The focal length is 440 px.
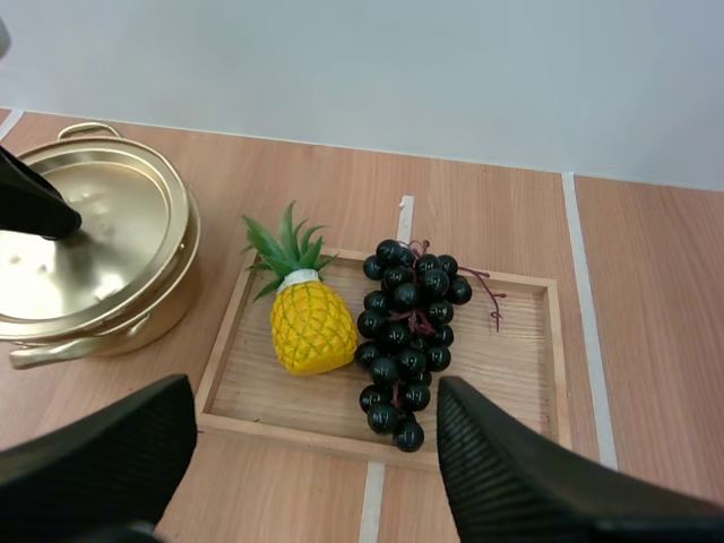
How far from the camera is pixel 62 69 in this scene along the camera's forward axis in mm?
437

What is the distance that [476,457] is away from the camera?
85 millimetres

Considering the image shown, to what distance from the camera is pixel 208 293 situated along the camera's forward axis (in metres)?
0.378

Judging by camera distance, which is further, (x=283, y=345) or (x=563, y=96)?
(x=563, y=96)

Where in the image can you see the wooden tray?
[498,364]

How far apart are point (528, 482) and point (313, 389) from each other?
10.83 inches

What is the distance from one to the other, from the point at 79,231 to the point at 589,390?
394 mm

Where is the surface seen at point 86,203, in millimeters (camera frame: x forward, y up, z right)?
(319, 54, -204)

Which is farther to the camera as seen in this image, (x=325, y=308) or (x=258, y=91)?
(x=258, y=91)

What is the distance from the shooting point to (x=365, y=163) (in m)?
0.461

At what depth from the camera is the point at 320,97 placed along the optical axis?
422mm

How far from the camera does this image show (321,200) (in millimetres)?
434

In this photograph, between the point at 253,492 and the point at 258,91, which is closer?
the point at 253,492

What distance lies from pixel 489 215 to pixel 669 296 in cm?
17.2

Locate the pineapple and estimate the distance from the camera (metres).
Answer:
(309,326), 0.291 metres

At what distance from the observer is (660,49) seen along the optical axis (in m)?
0.339

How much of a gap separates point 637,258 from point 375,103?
11.24 inches

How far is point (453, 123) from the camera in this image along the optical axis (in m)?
0.426

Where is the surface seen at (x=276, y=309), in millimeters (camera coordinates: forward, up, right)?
(311, -24, -62)
